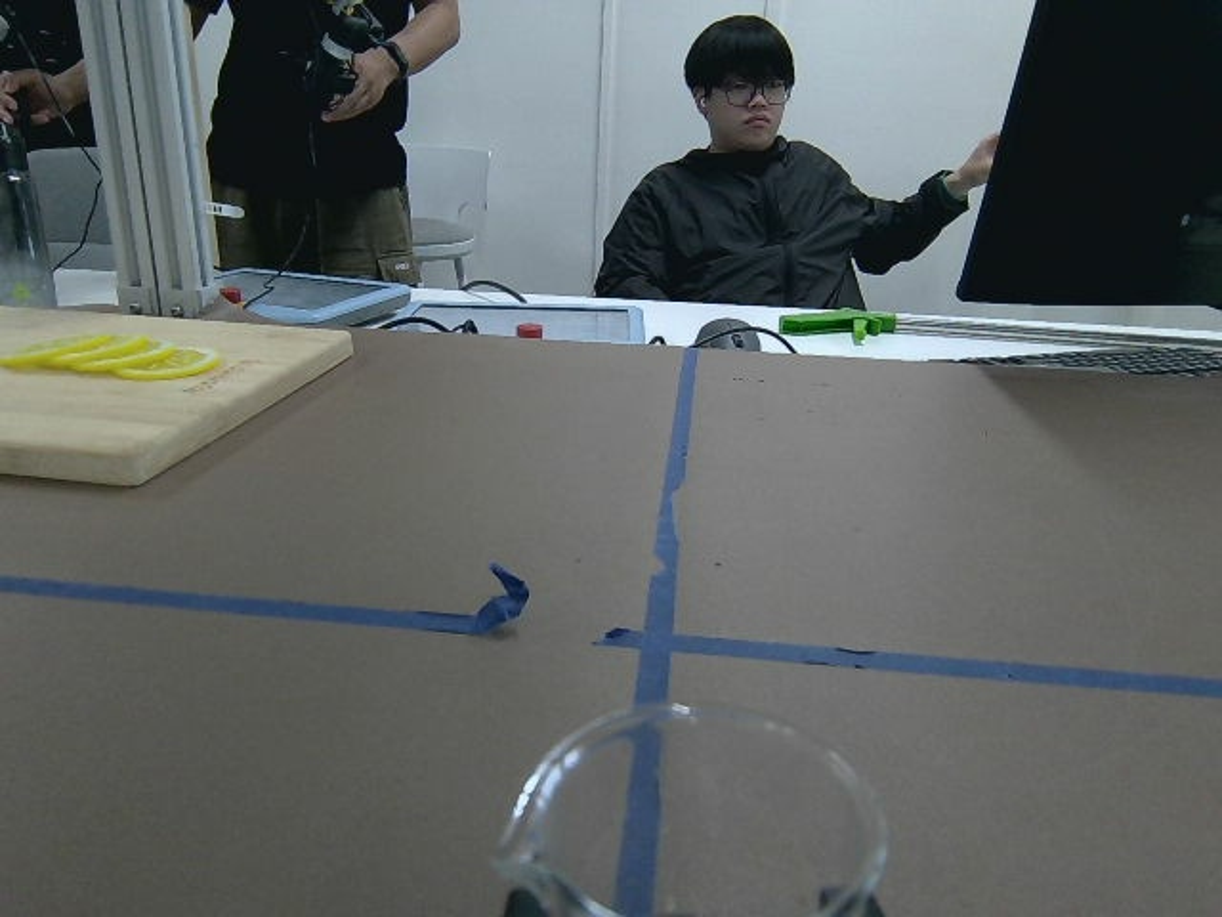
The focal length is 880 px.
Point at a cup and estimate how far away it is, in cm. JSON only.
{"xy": [673, 810], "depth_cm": 22.2}
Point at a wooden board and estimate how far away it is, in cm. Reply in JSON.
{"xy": [104, 428], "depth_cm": 41.4}
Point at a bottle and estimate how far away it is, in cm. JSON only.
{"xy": [27, 285], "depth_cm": 98.4}
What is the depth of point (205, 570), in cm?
32.8
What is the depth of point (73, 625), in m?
0.29
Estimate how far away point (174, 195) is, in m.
0.63
